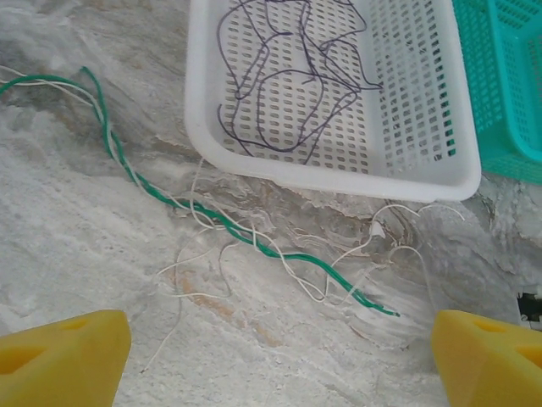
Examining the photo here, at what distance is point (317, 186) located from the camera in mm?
230

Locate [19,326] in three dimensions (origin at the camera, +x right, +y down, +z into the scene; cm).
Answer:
(-18.3, 8.8, 23.5)

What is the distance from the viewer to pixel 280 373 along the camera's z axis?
0.294 m

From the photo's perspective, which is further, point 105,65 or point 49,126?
point 105,65

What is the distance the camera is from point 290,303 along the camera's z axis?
0.313m

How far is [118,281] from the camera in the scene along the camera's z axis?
265mm

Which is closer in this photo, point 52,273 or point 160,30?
point 52,273

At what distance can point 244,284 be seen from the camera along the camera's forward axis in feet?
0.991

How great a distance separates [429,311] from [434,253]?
0.069 metres

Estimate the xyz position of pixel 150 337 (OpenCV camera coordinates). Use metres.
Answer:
(-0.100, 0.106, 0.263)

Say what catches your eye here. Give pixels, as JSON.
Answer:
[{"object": "green cable", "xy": [212, 216]}]

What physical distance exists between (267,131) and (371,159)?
0.423 ft

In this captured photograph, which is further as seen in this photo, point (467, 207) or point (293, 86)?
point (467, 207)

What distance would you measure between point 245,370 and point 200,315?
61mm

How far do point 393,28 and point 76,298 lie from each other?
0.432m

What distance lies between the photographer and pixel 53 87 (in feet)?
0.929

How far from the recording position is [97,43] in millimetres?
307

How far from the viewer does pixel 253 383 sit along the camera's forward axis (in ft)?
0.930
